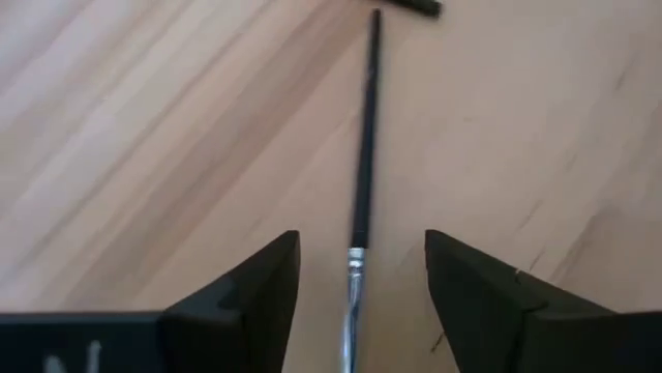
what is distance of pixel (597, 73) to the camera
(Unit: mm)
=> Approx. 123 mm
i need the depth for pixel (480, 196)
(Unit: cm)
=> Approx. 11.5 cm
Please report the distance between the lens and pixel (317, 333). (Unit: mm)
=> Approx. 109 mm
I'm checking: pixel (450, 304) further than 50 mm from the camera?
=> Yes
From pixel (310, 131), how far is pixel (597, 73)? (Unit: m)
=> Approx. 0.109 m
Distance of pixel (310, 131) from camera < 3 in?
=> No
